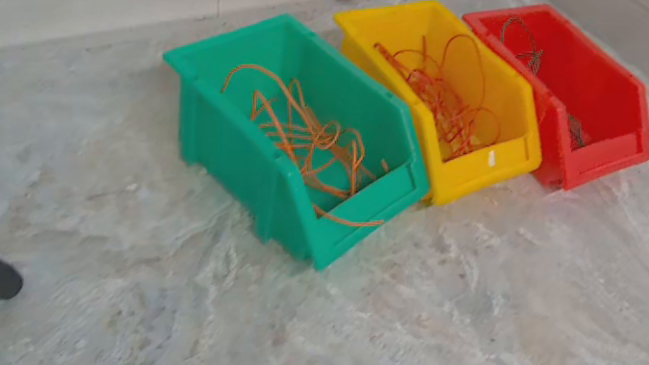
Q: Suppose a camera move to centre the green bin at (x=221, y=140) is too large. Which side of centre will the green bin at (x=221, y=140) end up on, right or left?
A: Right.
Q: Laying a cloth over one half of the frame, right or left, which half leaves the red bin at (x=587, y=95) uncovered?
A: Left.
